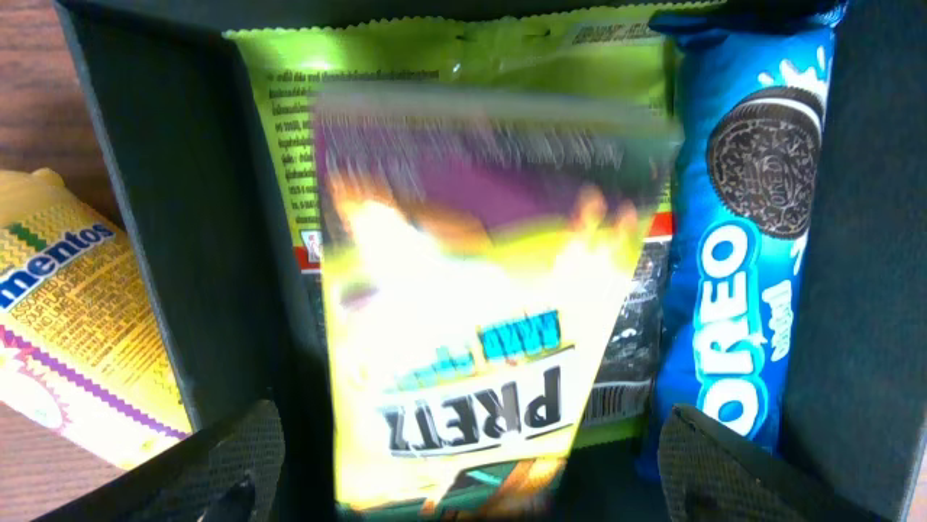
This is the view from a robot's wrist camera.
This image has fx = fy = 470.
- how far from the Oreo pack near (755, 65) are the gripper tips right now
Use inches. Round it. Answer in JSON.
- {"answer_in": 5}
